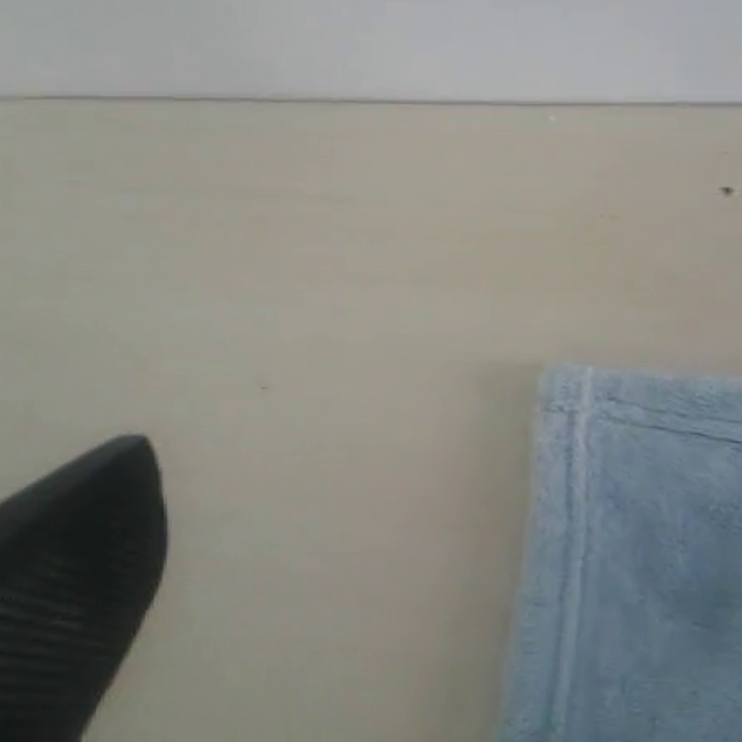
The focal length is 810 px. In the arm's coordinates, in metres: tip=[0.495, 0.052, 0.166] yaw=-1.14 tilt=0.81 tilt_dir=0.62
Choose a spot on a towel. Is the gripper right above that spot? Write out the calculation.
Towel: pixel (676, 622)
Where the gripper would land: (594, 620)
Gap right in the image: about 0.027 m
Gap up in the image: about 0.000 m
Image right, in the arm's axes = (cos(yaw), sin(yaw)) = (cos(-1.14), sin(-1.14)) = (0.418, -0.909)
Image up, in the arm's axes = (-sin(yaw), cos(yaw)) = (0.909, 0.418)
Move = gap right * image right + gap up * image up = 0.027 * (0.418, -0.909) + 0.000 * (0.909, 0.418) = (0.011, -0.025) m
New position = tip + move = (0.495, 0.052) + (0.011, -0.025) = (0.506, 0.027) m
Length of the move = sqrt(0.011^2 + (-0.025)^2) = 0.027 m
Lined up (within 0.02 m)? 0.027 >= 0.02, so no
